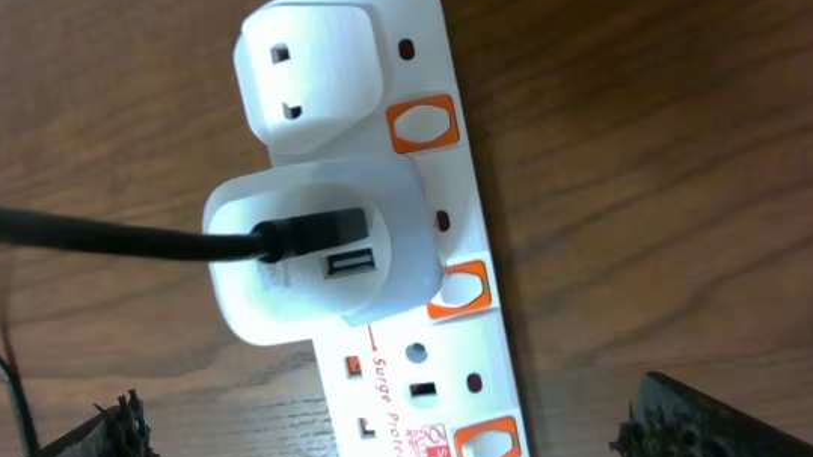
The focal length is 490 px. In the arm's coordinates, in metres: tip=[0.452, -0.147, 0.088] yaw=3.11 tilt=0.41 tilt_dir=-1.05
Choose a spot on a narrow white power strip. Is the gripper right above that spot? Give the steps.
Narrow white power strip: at (344, 61)
Going straight down, the gripper lands at: (414, 339)
Offset right in the image ~ -0.023 m
Offset up in the image ~ 0.089 m
Image right, in the arm's axes = (cos(yaw), sin(yaw)) = (cos(3.11), sin(3.11)) = (-1.000, 0.032)
Image up, in the arm's axes = (-sin(yaw), cos(yaw)) = (-0.032, -1.000)
Move = offset right * image right + offset up * image up = -0.023 * (-1.000, 0.032) + 0.089 * (-0.032, -1.000) = (0.020, -0.090) m
Goal = tip + move = (0.452, -0.147) + (0.020, -0.090) = (0.472, -0.237) m
Length of the move = sqrt(0.020**2 + (-0.090)**2) = 0.092 m
Lined up (within 0.02 m)? 0.092 >= 0.02, so no
